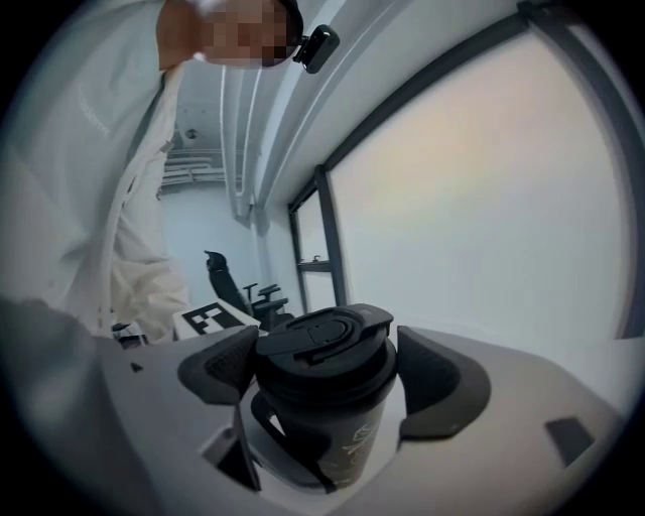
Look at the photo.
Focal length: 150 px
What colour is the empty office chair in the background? Black
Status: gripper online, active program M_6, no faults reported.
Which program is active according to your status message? M_6
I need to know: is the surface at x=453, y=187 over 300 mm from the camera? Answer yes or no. Yes
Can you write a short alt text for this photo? A gripper's two jaws sit on either side of a dark lidded cup in a bright room with a large window, with a person standing nearby.
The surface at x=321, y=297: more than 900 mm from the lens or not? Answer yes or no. Yes
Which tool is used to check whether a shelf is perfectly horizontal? A spirit level
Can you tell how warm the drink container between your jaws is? No, I can't tell its temperature from a photo.
